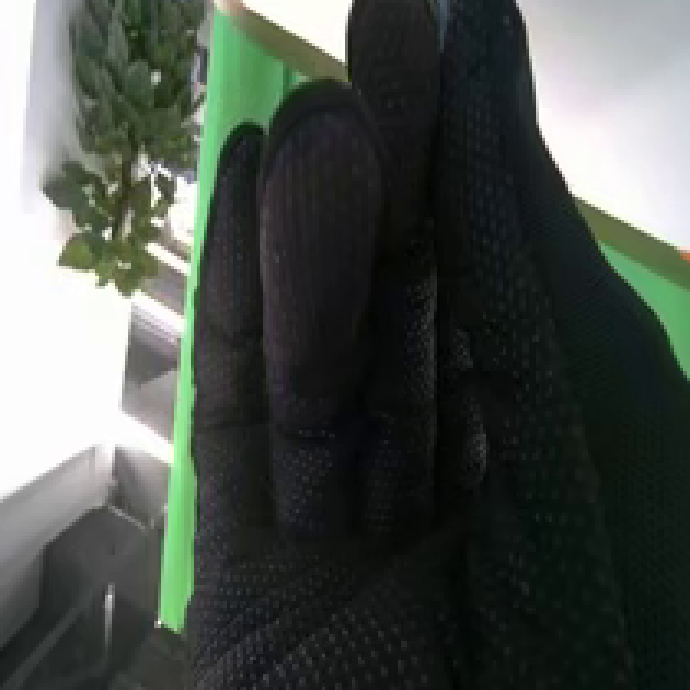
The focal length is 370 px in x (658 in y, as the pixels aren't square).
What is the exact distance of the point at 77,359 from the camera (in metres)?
2.862

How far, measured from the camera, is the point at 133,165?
2.588 m

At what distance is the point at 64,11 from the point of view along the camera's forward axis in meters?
2.268

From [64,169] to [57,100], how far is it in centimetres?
24.1

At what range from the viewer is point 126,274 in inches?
105.20

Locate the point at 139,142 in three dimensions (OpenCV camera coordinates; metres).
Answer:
(-1.372, -0.761, 2.503)

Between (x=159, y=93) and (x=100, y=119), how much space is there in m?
0.365

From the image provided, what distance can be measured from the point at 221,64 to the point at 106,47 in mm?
1797

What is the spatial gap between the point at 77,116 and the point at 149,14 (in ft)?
1.959

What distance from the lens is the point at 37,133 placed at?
2279mm

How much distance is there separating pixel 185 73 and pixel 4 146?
103.7 centimetres

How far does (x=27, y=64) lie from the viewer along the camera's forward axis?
7.164 feet

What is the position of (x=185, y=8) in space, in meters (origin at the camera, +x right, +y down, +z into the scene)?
(-1.106, -1.317, 2.588)

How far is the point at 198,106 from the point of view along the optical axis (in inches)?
105.96

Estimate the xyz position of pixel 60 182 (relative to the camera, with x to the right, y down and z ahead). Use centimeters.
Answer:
(-180.5, -58.2, 238.8)

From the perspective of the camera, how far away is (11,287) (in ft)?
7.647

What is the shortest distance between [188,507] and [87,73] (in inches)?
79.29

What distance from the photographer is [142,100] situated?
2.393 meters
